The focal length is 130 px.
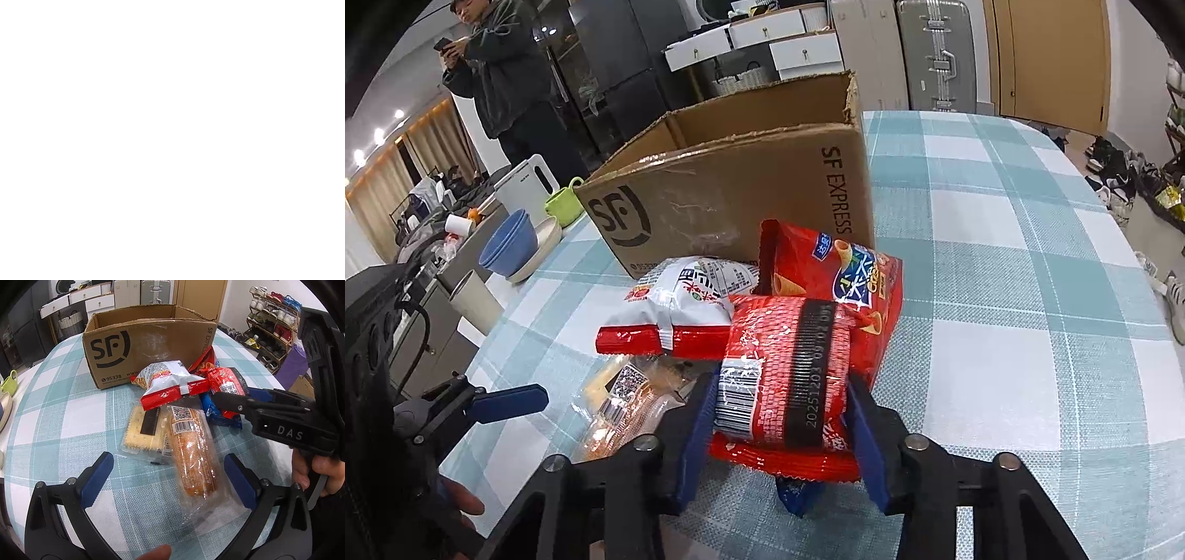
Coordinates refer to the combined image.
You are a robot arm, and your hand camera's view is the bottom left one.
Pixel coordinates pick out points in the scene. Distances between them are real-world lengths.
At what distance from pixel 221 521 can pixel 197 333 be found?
29.8cm

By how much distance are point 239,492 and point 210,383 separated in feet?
0.419

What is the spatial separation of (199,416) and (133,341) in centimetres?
14.7

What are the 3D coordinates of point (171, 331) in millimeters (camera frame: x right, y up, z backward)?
(6, 133, -181)

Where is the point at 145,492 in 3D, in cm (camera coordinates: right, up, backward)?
(-3.1, -10.4, -15.4)

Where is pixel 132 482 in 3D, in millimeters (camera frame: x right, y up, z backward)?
(-48, -93, -161)

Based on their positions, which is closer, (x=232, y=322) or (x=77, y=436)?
(x=77, y=436)

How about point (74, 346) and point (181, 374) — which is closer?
point (181, 374)

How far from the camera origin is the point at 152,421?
17.7cm

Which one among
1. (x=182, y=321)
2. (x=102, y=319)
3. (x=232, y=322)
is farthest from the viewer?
(x=232, y=322)

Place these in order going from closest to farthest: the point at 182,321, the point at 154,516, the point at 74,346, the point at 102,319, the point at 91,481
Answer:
the point at 91,481 → the point at 154,516 → the point at 182,321 → the point at 102,319 → the point at 74,346

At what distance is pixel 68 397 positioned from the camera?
24.3 centimetres

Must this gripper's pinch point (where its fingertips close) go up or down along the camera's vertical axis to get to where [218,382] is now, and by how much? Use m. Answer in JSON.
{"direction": "up", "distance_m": 0.073}

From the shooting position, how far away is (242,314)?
187.5 centimetres

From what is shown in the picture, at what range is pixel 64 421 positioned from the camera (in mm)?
211

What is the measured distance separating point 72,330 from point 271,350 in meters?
3.067

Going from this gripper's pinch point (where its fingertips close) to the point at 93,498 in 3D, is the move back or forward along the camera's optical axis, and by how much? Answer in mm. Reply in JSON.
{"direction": "back", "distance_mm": 63}

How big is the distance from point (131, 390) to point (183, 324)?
157 mm

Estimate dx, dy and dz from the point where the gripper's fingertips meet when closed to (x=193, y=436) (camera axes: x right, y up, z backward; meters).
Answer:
(0.026, 0.014, 0.000)

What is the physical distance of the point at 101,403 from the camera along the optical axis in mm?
238

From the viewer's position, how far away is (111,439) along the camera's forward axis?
0.650 ft

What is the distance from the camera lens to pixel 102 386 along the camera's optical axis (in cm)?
23.2

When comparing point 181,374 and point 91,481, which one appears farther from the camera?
point 181,374

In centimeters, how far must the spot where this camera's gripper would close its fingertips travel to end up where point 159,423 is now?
5.1

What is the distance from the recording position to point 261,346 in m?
1.542

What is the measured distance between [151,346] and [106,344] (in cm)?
7.1

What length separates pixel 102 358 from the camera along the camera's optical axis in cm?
18.2
